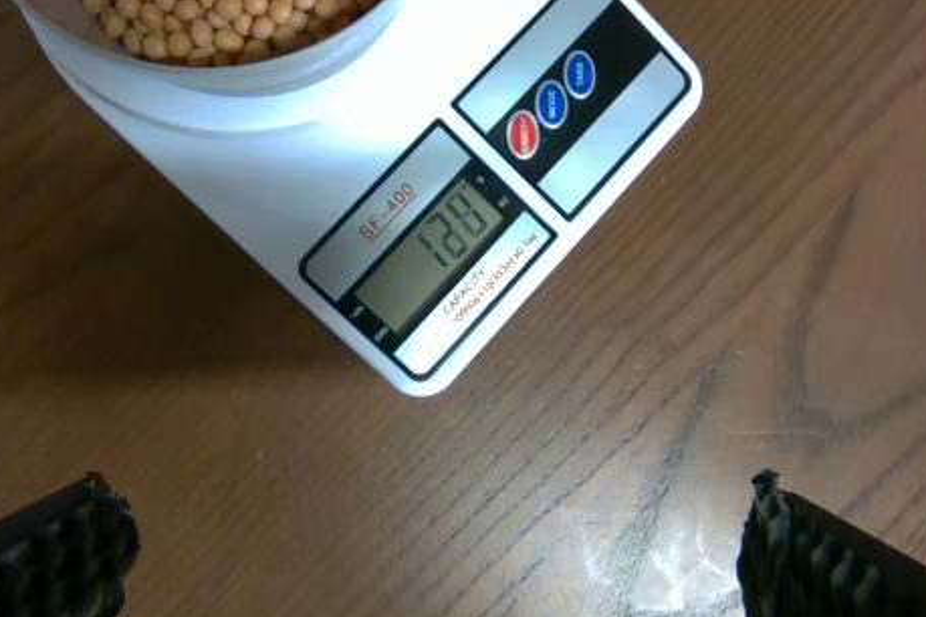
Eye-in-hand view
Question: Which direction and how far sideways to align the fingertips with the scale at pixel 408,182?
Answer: Left by 1.1 centimetres.

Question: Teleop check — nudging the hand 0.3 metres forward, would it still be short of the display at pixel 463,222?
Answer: No.

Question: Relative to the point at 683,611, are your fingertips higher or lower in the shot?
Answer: Higher.

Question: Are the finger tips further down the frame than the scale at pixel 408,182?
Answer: Yes.

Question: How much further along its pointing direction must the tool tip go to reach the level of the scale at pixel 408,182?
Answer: 13.5 centimetres.

